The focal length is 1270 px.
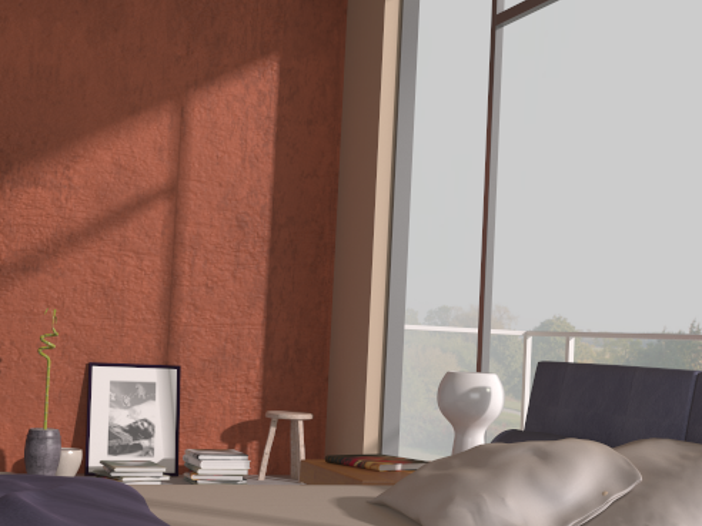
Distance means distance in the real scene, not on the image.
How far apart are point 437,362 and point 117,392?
17523 mm

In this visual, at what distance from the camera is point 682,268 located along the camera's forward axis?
22.2 metres

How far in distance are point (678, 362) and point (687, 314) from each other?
867 mm

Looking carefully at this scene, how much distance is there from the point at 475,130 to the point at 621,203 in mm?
3070

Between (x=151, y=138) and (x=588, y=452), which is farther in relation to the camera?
(x=151, y=138)

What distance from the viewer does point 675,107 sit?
73.7ft

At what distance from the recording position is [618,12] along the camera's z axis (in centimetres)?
2295

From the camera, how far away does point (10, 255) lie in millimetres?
6235

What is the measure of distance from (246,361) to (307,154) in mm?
1149

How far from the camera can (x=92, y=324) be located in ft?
20.9

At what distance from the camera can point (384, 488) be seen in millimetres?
3681

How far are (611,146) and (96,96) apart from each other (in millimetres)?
17514

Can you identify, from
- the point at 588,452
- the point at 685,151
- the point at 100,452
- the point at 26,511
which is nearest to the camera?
the point at 26,511

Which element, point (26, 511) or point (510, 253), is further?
point (510, 253)

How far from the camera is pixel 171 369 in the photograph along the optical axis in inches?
255

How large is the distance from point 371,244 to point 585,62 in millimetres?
17684

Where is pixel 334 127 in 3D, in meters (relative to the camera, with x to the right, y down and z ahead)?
(-0.09, -0.73, 6.83)

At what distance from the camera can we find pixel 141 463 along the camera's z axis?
6064 mm

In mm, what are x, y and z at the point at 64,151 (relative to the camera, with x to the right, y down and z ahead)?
(-1424, -555, 6345)

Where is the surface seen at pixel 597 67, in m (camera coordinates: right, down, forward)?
(4.51, -3.58, 23.01)

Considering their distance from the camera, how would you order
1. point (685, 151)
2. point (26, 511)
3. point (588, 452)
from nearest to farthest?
1. point (26, 511)
2. point (588, 452)
3. point (685, 151)

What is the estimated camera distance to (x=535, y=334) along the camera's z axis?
253 inches
